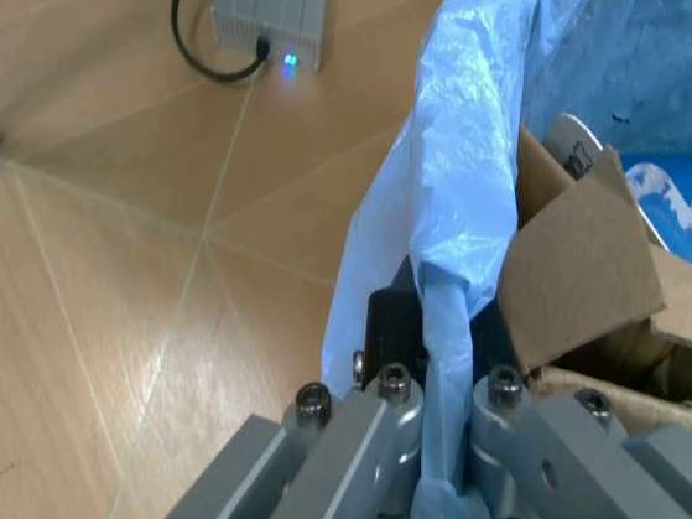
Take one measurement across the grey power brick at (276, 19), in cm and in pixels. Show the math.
Real span ≈ 13.3 cm
Endpoints: (213, 13), (323, 25)
Apparent span = sqrt((323 - 213)^2 + (25 - 13)^2) = 111 px
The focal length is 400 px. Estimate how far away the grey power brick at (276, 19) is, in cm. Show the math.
Distance from the camera = focal length * real span / apparent span = 400 * 13.3 / 111 = 47.9 cm
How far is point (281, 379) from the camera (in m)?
0.440
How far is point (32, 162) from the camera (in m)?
0.427
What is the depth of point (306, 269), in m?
0.476
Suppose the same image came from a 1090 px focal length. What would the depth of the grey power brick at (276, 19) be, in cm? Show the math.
Distance from the camera = focal length * real span / apparent span = 1090 * 13.3 / 111 = 130.6 cm
